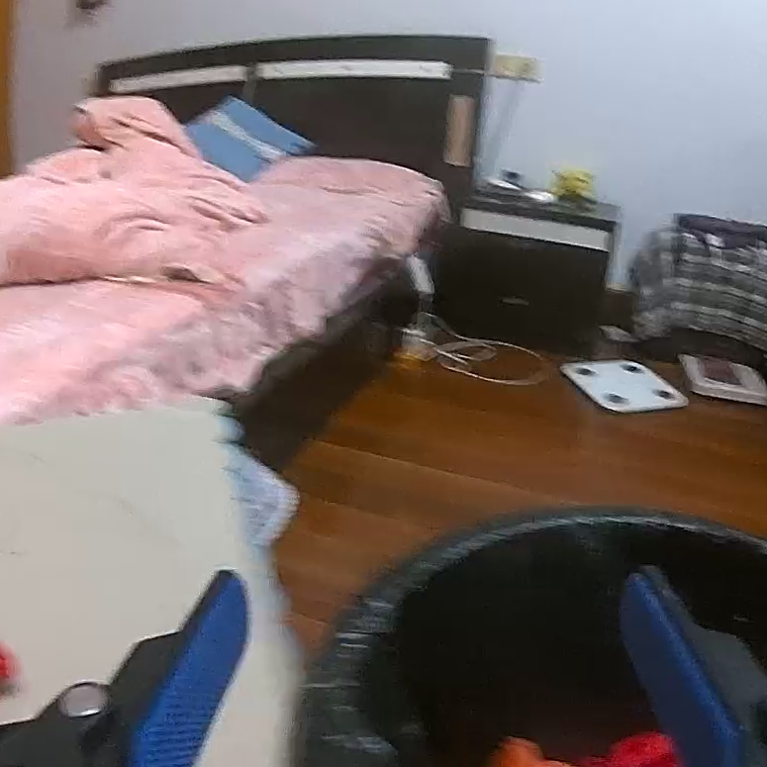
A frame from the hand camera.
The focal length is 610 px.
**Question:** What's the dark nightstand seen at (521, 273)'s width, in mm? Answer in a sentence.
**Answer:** Edge to edge, the dark nightstand seen at (521, 273) spans 529 millimeters.

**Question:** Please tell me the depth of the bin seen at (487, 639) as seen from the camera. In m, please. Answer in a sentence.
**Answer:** The bin seen at (487, 639) appears at a camera distance of 0.349 meters.

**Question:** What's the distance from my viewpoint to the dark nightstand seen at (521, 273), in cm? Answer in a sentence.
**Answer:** The distance from the camera to the dark nightstand seen at (521, 273) is 187.2 centimeters.

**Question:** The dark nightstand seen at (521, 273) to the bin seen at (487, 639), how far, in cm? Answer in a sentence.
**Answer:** The dark nightstand seen at (521, 273) and the bin seen at (487, 639) sit about 164.7 centimeters from each other.

